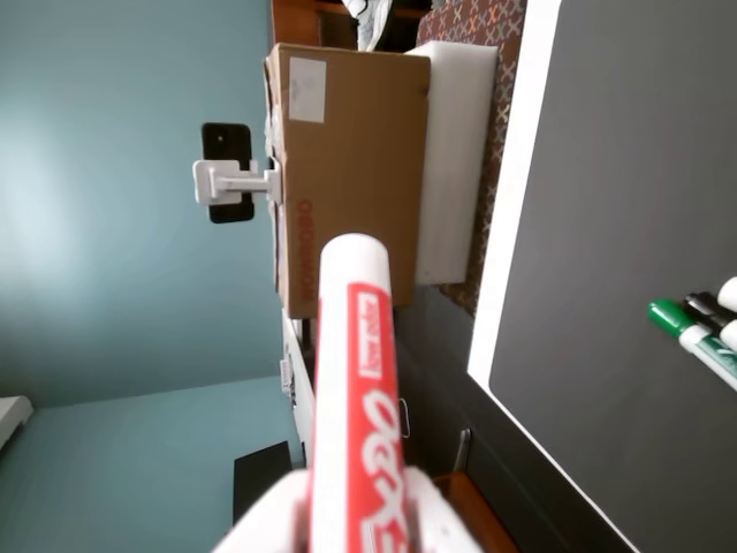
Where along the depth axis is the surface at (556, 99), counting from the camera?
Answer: 363 millimeters.
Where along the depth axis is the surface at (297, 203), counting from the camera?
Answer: 785 millimeters.
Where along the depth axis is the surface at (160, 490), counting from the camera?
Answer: 2326 millimeters.
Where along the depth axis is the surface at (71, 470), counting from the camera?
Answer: 2428 millimeters.
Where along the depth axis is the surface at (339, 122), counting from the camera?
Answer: 778 millimeters.
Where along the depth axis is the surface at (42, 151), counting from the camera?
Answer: 2324 millimeters.
